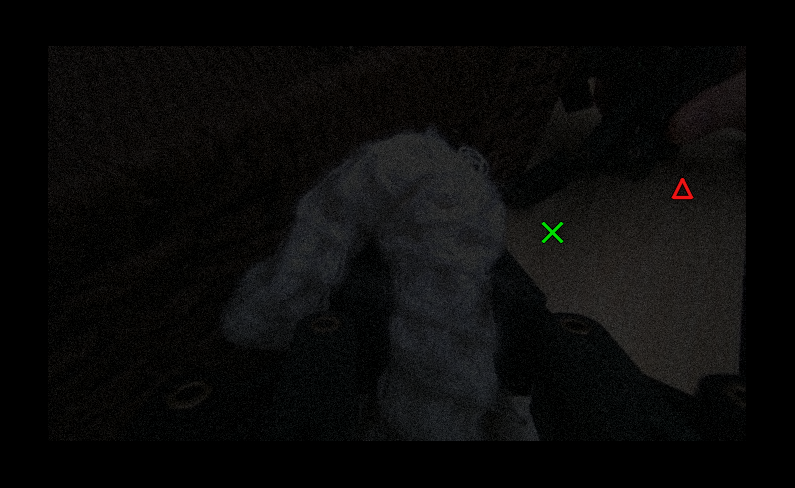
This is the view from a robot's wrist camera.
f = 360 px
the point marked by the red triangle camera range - 25 cm
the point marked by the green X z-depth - 21 cm
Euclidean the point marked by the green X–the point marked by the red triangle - 12 cm
